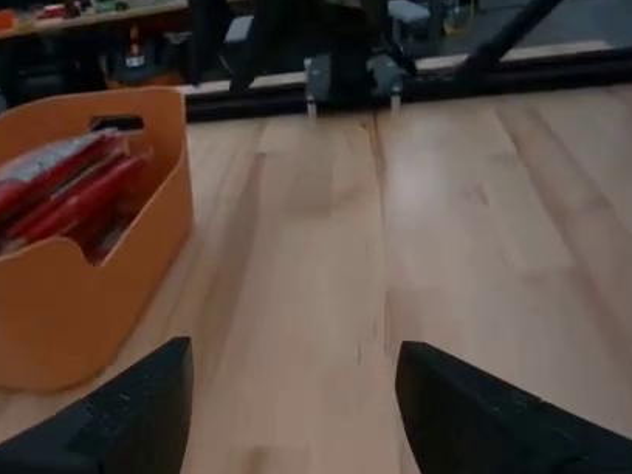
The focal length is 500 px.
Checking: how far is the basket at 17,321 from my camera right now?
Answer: 28.1 cm
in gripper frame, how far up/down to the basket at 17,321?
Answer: 6.4 cm down
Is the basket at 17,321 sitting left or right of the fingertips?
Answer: left
